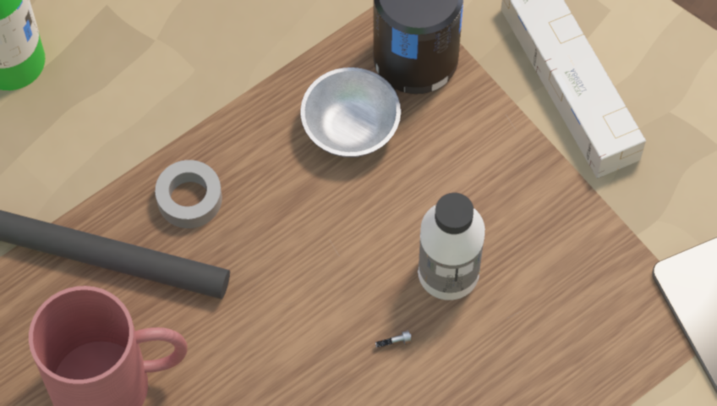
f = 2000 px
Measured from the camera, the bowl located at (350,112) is 5.6 ft away.
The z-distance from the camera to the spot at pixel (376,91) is 5.6 ft.
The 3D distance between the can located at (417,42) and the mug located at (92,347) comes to 1.2 ft.
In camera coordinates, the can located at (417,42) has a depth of 5.4 ft.
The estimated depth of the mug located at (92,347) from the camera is 5.3 ft.
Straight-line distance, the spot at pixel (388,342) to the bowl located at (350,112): 0.7 ft.
